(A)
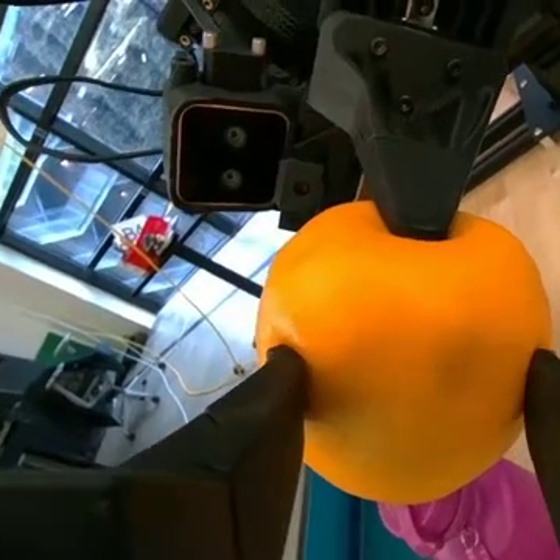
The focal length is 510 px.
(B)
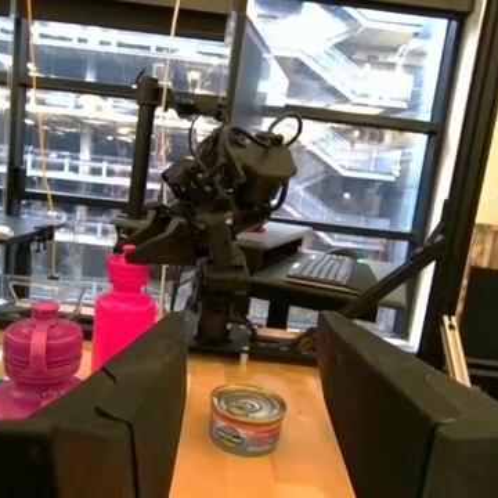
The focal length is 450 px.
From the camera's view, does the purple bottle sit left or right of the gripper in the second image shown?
left
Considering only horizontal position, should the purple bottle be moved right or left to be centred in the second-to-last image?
left
